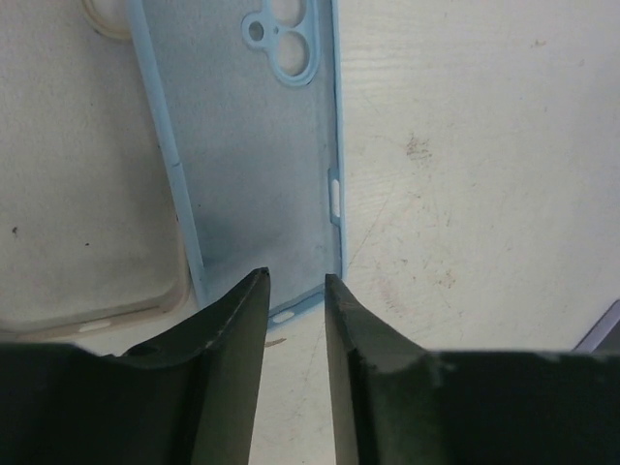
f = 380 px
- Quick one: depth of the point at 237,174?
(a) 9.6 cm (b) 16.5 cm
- b
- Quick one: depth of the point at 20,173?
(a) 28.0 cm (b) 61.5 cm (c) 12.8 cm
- c
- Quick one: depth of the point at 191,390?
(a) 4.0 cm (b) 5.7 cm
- b
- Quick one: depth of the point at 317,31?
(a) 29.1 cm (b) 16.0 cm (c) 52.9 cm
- b
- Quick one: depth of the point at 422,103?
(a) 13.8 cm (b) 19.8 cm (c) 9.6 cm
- b
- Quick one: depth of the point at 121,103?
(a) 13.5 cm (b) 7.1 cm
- a
